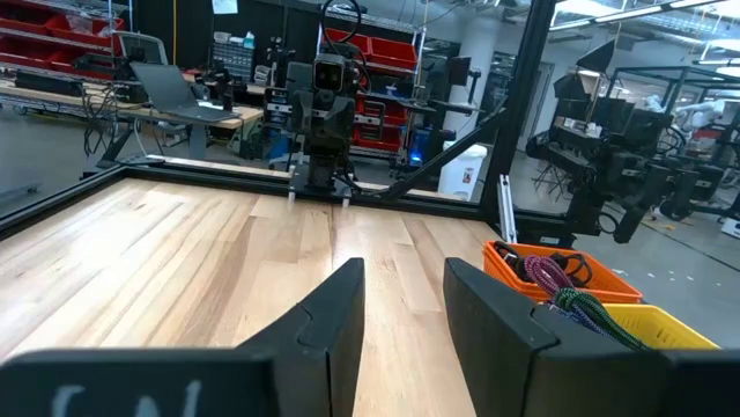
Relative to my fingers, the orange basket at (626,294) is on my right.
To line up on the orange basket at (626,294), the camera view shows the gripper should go down.
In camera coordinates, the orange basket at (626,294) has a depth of forty-one centimetres.
